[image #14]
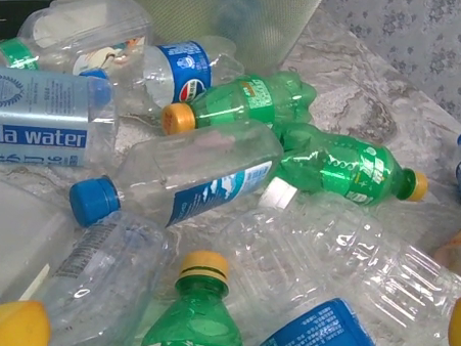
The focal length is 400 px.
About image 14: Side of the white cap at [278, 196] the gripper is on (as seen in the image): left
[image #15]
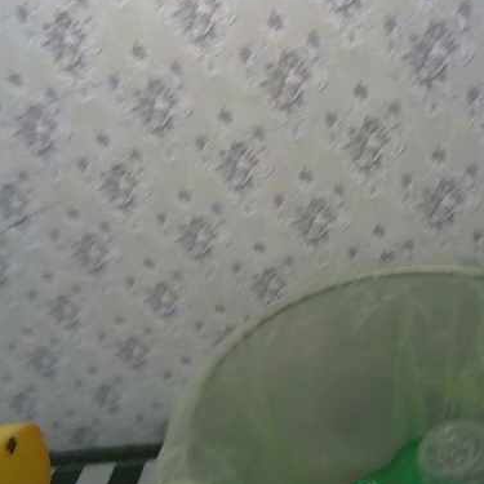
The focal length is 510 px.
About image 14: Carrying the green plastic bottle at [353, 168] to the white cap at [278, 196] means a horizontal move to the left in the frame.
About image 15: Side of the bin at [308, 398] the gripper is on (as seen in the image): left
